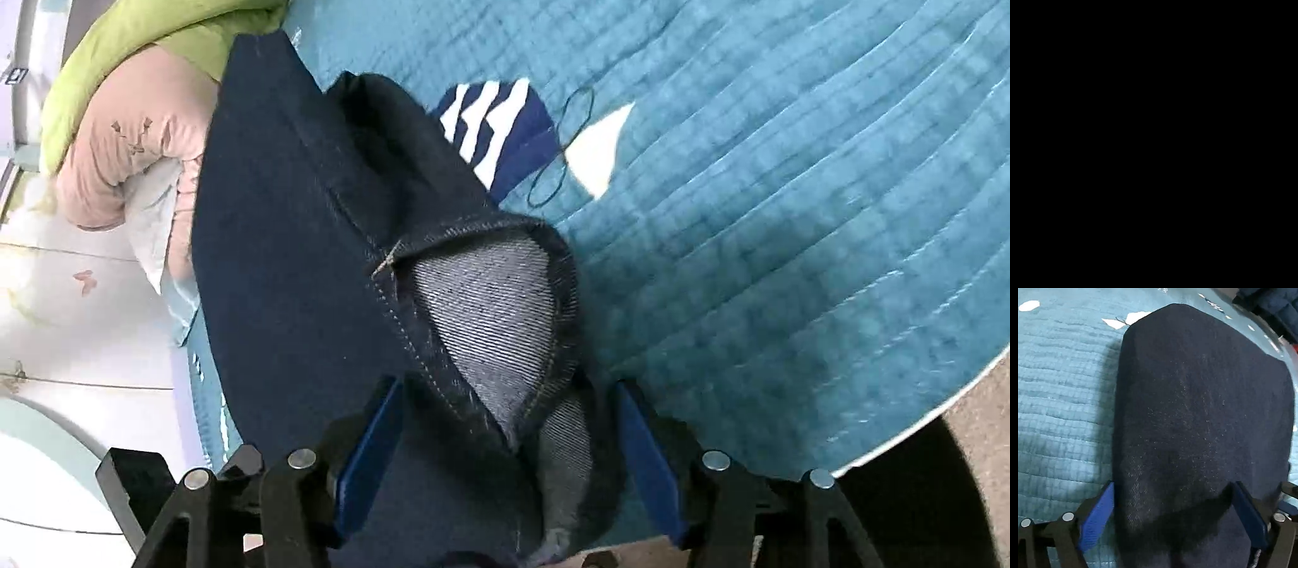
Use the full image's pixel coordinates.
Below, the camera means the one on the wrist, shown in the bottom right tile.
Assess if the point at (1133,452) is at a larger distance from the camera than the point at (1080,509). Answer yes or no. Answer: Yes.
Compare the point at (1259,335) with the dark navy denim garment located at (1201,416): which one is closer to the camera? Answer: Between the point at (1259,335) and the dark navy denim garment located at (1201,416), the one closer to the camera is the dark navy denim garment located at (1201,416).
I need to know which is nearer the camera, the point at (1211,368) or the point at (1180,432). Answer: Comparing the point at (1211,368) with the point at (1180,432), the nearer to the camera is the point at (1180,432).
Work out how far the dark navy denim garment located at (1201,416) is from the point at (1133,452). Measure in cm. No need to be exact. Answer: The estimated distance from the point at (1133,452) to the dark navy denim garment located at (1201,416) is 6 cm.
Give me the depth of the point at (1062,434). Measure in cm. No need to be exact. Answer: As far as I can tell, the point at (1062,434) is 13 cm from the camera.
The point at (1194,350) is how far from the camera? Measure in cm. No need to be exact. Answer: The distance from the camera to the point at (1194,350) comes out to 13 cm.
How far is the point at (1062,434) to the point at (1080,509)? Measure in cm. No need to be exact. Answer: Going straight from the point at (1062,434) to the point at (1080,509) covers 8 cm.
